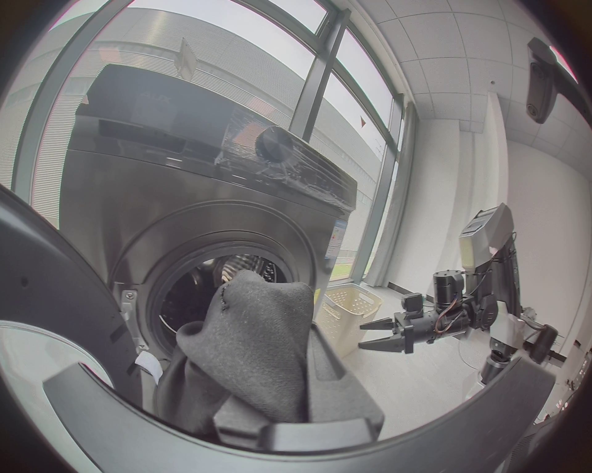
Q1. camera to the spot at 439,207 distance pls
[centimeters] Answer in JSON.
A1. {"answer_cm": 172.0}

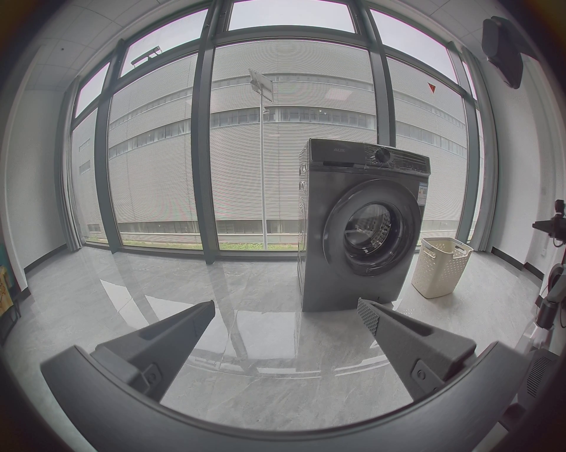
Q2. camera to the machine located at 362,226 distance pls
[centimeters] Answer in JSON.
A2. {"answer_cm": 65.2}

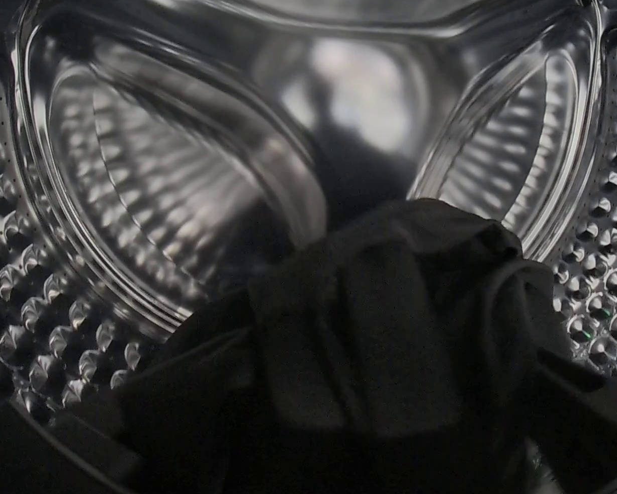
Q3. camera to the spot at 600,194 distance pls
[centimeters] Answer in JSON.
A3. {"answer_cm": 15.2}

